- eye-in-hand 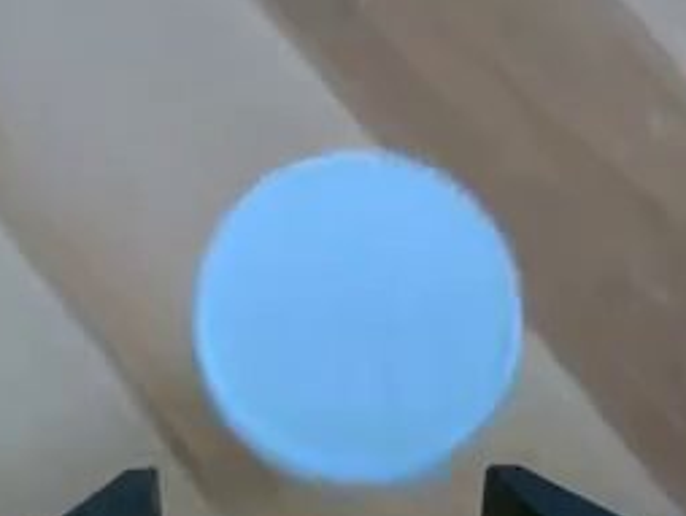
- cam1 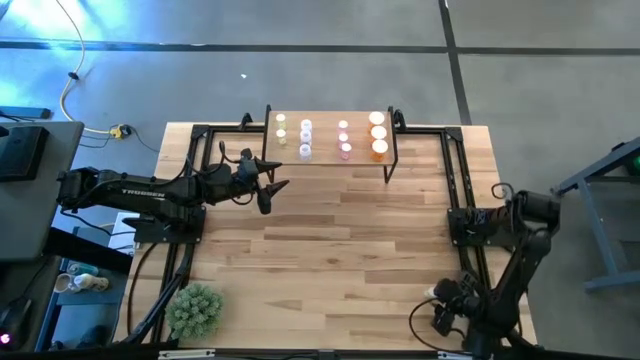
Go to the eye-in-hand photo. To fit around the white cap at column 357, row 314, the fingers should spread 0.027 meters.
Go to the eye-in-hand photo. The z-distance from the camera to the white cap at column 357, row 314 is 0.072 meters.
